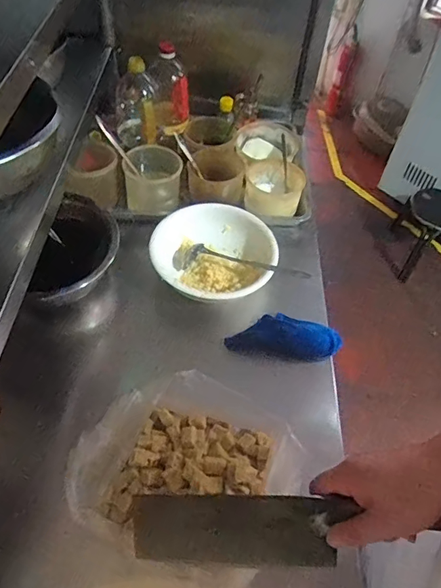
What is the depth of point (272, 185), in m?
1.006
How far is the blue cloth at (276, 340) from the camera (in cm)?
86.7
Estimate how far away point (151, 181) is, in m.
0.971
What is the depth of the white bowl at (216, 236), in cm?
92.1
